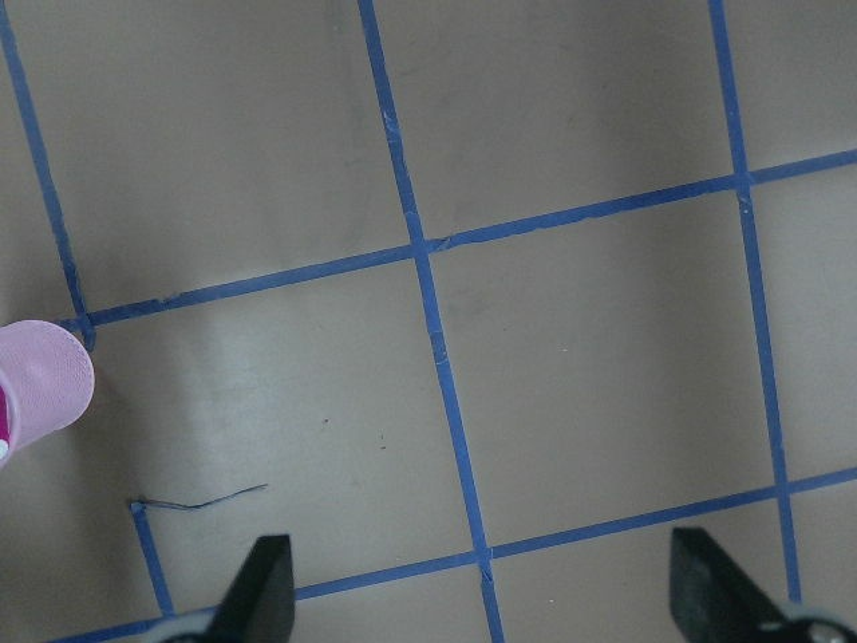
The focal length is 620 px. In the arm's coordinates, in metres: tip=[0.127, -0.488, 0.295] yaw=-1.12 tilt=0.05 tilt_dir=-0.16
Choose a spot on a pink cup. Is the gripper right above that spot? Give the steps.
Pink cup: pixel (46, 367)
Spot straight below the gripper: (437, 371)
Offset right in the picture ~ -0.252 m
Offset up in the picture ~ 0.018 m
Picture right, in the arm's axes = (cos(yaw), sin(yaw)) = (cos(-1.12), sin(-1.12)) = (0.436, -0.900)
Picture up, in the arm's axes = (-sin(yaw), cos(yaw)) = (0.900, 0.436)
Move = offset right * picture right + offset up * picture up = -0.252 * (0.436, -0.900) + 0.018 * (0.900, 0.436) = (-0.094, 0.235) m
Target = tip + move = (0.127, -0.488) + (-0.094, 0.235) = (0.033, -0.253) m
Distance to move = sqrt((-0.094)**2 + 0.235**2) = 0.253 m
Lined up (within 0.02 m)? 0.253 >= 0.02, so no
